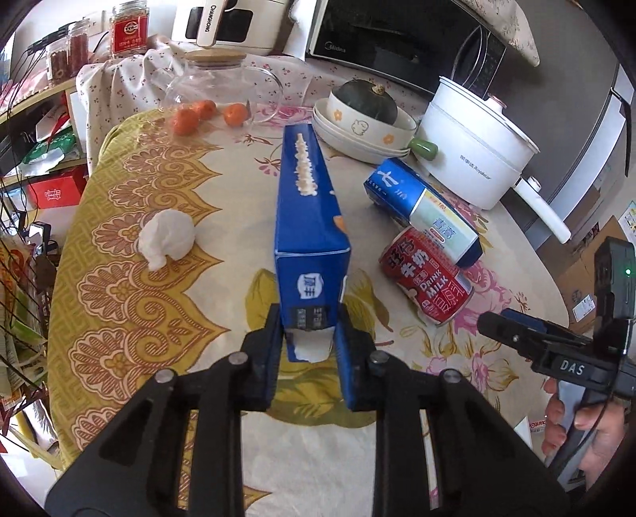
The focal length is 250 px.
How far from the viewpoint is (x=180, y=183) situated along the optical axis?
0.237 meters

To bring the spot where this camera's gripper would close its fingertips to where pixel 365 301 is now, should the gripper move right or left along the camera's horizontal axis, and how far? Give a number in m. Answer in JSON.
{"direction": "right", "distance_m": 0.050}

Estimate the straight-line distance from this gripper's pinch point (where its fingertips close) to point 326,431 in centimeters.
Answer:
8.8

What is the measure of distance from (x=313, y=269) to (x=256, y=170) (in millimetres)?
233

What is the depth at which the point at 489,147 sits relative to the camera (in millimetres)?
275

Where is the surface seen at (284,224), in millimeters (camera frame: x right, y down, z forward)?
(-8, -9, 86)

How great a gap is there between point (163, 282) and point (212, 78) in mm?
250

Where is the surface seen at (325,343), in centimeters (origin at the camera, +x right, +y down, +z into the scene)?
(0.9, 4.4, 11.1)

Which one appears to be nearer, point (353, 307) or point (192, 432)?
point (192, 432)

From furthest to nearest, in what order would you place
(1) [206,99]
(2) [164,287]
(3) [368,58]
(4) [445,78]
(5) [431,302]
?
(3) [368,58] > (4) [445,78] > (1) [206,99] > (5) [431,302] > (2) [164,287]

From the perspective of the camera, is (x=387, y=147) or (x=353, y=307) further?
(x=387, y=147)

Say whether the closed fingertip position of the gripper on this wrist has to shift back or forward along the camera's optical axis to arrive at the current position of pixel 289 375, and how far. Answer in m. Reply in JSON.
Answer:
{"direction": "forward", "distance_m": 0.022}

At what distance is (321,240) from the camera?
0.261ft

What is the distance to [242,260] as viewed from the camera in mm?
200

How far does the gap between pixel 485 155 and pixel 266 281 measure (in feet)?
1.210

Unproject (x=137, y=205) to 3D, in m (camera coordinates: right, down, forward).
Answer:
(-0.174, -0.046, 0.204)

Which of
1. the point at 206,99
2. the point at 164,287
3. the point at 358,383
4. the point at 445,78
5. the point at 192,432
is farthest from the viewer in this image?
the point at 445,78

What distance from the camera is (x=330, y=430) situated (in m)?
0.133

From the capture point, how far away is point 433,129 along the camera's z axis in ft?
1.116

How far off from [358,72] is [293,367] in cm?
52.3

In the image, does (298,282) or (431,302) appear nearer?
(298,282)

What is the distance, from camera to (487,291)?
0.817 feet

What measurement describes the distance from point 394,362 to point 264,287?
13.4 centimetres

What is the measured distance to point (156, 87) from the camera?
31.7 centimetres

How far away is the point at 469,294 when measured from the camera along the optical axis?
17.3 cm

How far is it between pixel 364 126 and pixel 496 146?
21.6 cm

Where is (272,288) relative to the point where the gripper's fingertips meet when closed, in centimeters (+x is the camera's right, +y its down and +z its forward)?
(-2.7, -0.5, 6.1)
